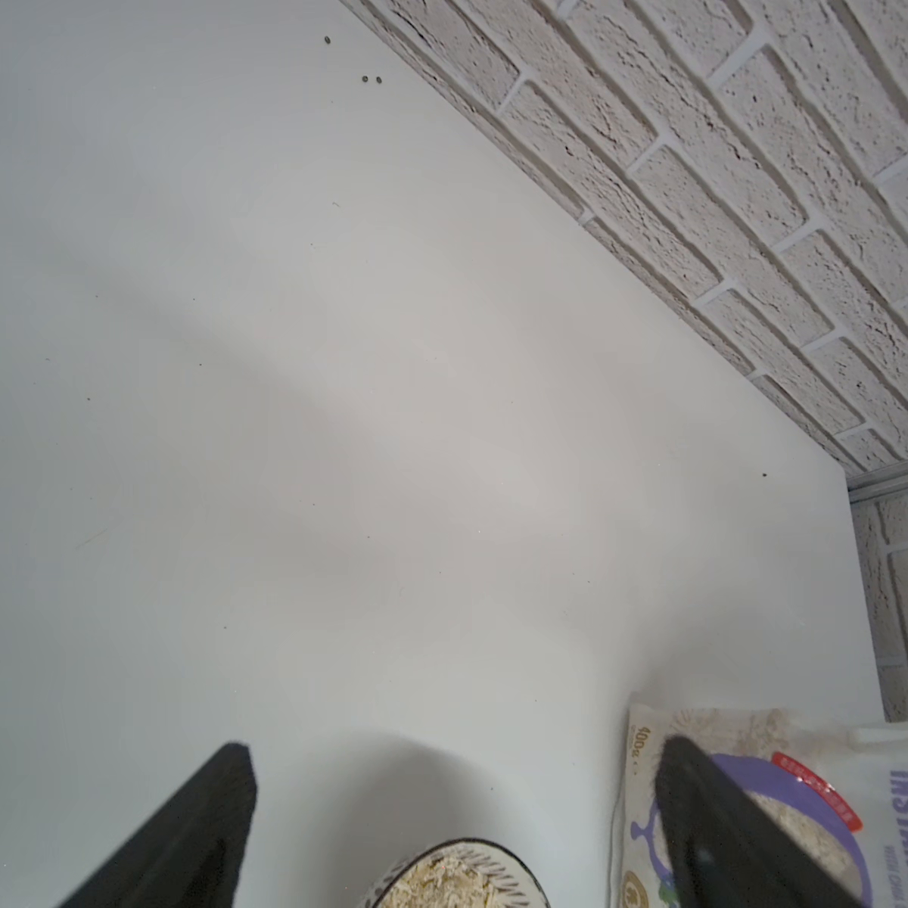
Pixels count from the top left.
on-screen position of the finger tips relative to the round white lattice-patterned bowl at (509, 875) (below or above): above
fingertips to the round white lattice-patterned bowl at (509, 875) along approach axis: 2.6 inches
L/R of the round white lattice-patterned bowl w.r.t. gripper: right
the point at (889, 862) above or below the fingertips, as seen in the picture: below
